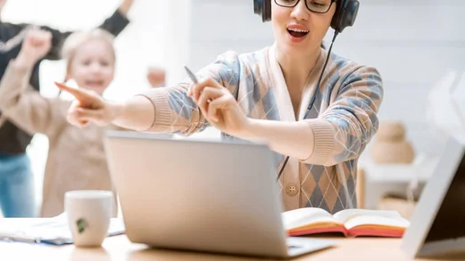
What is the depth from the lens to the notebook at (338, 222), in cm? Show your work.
Edges: (283, 221), (409, 224)
Real span parallel to the image plane ≈ 22.8 cm
Apparent span = sqrt((409 - 283)^2 + (224 - 221)^2) = 126 px
Focal length ≈ 1300 px
Depth = focal length * real span / apparent span = 1300 * 22.8 / 126 = 235.2 cm
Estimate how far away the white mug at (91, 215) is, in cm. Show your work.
Edges: (88, 190), (88, 247)
Real span parallel to the image plane ≈ 9.9 cm
Apparent span = 247 - 190 = 57 px
Depth = focal length * real span / apparent span = 1300 * 9.9 / 57 = 225.8 cm
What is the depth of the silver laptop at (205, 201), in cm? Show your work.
Edges: (124, 222), (334, 242)
Real span parallel to the image plane ≈ 34.9 cm
Apparent span = sqrt((334 - 124)^2 + (242 - 222)^2) = 211 px
Depth = focal length * real span / apparent span = 1300 * 34.9 / 211 = 215.0 cm
